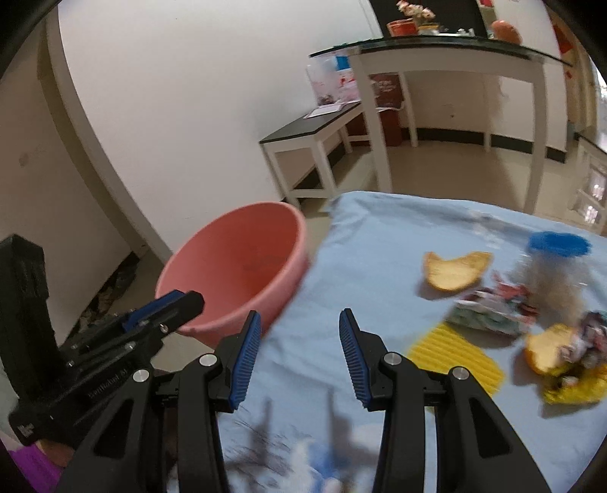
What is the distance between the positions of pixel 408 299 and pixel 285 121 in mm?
1254

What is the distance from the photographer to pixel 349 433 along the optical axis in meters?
0.133

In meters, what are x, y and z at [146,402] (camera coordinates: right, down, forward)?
(-0.049, 0.045, 0.050)

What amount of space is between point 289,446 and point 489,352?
0.575ft

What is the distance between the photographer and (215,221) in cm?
36.4

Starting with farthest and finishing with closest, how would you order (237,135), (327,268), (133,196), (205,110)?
(237,135) → (205,110) → (133,196) → (327,268)

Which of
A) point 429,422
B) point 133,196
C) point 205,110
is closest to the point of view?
point 429,422

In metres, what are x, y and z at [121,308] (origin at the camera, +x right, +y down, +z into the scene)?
(-1.253, 0.357, 1.238)

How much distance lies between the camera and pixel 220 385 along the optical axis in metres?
0.067

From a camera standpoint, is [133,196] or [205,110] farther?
[205,110]

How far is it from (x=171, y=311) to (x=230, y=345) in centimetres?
7.3

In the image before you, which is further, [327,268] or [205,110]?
[205,110]

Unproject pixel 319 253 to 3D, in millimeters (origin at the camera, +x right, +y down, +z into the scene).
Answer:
(20, -5, 268)

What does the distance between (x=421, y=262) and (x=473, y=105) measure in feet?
5.969

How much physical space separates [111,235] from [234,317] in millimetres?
1942

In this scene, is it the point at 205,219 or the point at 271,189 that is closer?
the point at 205,219

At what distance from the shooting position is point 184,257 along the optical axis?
1.120 ft

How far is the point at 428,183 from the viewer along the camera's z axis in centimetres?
113.1

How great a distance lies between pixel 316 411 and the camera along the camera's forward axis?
0.153 meters

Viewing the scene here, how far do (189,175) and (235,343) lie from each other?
2.815 feet

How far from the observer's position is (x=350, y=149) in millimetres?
1704

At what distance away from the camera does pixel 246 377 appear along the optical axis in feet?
0.276

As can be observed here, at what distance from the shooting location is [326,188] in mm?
1046
